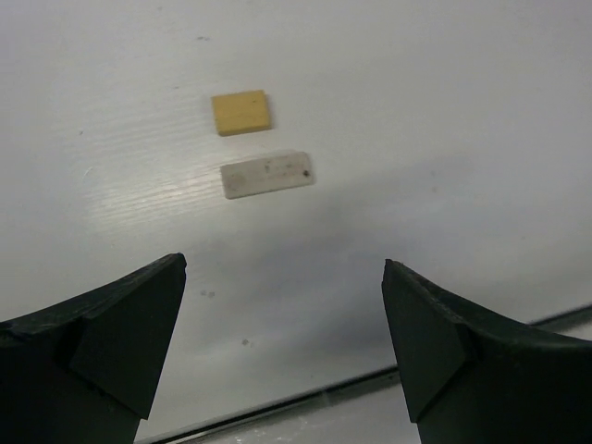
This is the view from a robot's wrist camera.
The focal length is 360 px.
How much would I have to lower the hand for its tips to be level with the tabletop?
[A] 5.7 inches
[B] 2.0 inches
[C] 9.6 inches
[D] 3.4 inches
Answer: D
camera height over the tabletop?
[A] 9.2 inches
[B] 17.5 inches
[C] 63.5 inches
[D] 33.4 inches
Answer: A
